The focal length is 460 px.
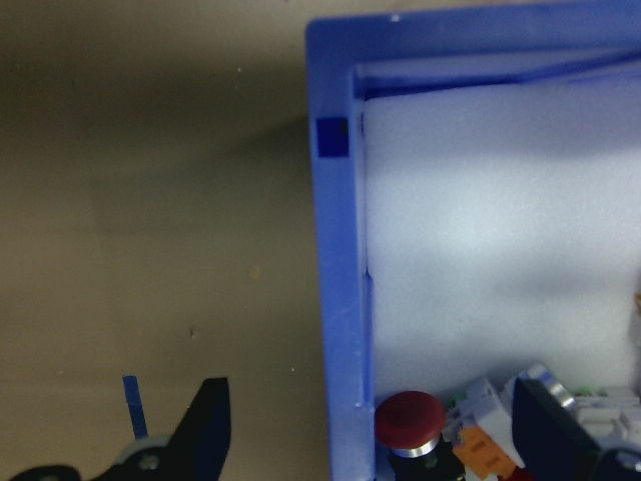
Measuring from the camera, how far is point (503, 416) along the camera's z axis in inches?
9.44

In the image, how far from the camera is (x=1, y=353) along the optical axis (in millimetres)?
305

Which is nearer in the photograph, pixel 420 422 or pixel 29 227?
pixel 420 422

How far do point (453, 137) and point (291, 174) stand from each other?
0.087 m

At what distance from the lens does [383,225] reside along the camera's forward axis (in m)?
0.249

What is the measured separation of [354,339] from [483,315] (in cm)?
13.4

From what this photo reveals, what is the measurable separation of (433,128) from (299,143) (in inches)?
2.79

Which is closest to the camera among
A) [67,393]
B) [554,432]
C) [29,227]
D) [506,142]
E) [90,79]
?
[554,432]

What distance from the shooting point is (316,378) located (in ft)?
0.948

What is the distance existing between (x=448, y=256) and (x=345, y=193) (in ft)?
0.456

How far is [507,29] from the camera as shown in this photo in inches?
4.32

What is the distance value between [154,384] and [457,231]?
213mm

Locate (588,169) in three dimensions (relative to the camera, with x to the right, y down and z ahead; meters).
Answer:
(0.132, -0.036, 0.231)

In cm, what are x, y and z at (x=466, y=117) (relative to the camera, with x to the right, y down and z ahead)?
(7.0, -6.1, 22.8)

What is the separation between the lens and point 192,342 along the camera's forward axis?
0.290 metres

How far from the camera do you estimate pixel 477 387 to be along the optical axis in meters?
0.257

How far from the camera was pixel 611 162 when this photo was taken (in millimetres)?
229

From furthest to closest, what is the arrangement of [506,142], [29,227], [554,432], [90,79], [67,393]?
[67,393] > [29,227] > [90,79] > [506,142] > [554,432]

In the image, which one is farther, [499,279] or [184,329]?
[184,329]

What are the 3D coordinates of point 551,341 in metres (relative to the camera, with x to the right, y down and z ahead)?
(0.123, 0.054, 0.251)

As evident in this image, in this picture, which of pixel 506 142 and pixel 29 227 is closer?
pixel 506 142

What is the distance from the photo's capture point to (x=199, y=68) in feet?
0.811

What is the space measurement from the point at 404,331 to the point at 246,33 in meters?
0.180
